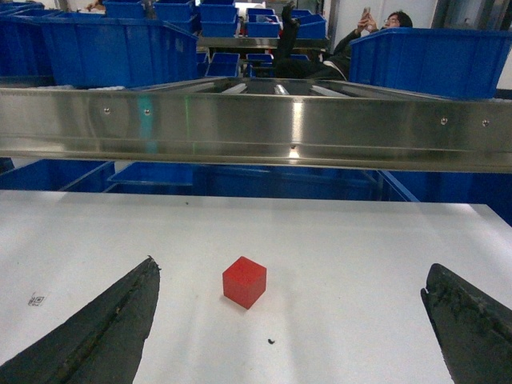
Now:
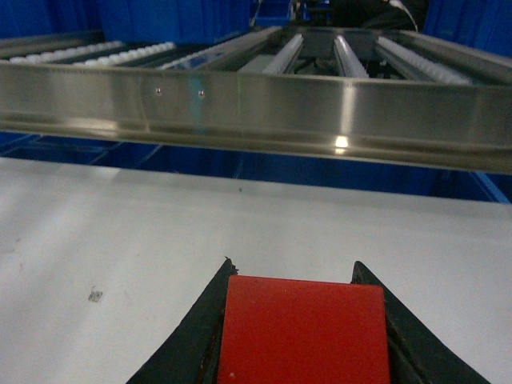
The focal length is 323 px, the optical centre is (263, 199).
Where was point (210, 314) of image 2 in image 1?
on the gripper
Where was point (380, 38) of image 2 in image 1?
[314, 86]
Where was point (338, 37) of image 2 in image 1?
[278, 85]
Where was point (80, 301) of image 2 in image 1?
[19, 305]
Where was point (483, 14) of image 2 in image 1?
[388, 64]
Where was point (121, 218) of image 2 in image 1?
[66, 232]
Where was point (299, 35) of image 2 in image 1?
[243, 84]
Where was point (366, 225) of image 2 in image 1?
[302, 225]
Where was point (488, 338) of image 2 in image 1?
[406, 302]
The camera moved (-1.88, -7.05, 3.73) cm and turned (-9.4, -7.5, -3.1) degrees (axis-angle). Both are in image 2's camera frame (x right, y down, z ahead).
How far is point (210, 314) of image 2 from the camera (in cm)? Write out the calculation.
In image 1: it moves with the camera, so can't triangulate
Estimated depth ~ 7.0 cm
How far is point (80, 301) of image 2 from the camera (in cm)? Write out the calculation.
In image 1: (19, 305)
Lens distortion: small
With the camera's turn undone = (19, 305) rotated by (9.4, 7.5, 3.1) degrees = (83, 232)
Parallax in y = 232 - 301 = -69 px
Pixels from centre = 232 - 199 = 33 px
Depth = (focal length * move down - pixels from centre * move ahead) / parallax = (323 * (-7.05) - 33 * 3.73) / (-69) = (-2277.15 - 123.09) / (-69) = -2400.24 / (-69) = 34.8 cm
